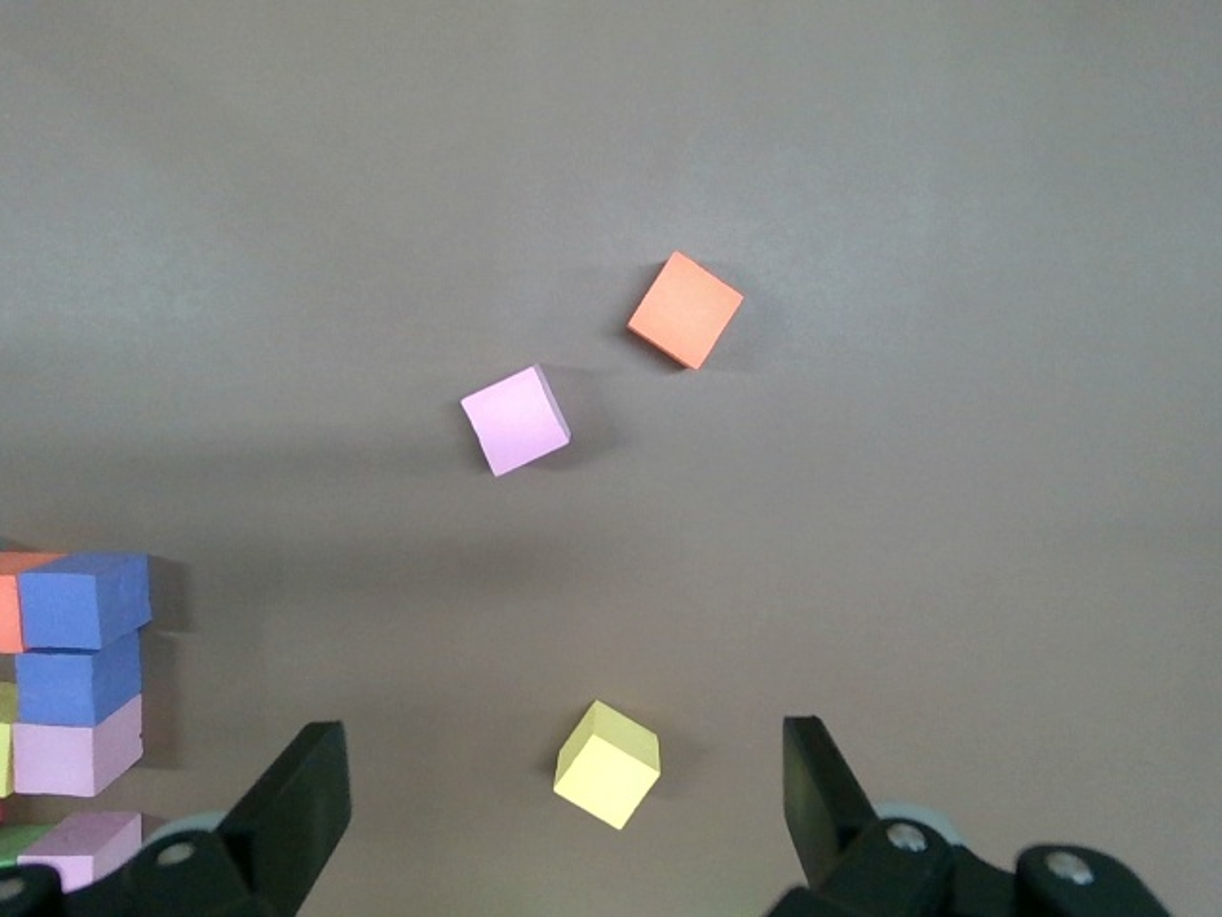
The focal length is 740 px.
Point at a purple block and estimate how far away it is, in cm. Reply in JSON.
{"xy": [516, 415], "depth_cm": 52.9}
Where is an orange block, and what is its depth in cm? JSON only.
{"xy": [690, 306], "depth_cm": 51.9}
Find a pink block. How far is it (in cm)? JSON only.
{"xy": [58, 759], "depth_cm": 56.7}
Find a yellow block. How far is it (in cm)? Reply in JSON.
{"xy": [608, 765], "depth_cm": 57.9}
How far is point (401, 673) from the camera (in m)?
0.628
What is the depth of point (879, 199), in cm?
56.4
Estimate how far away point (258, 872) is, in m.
0.114
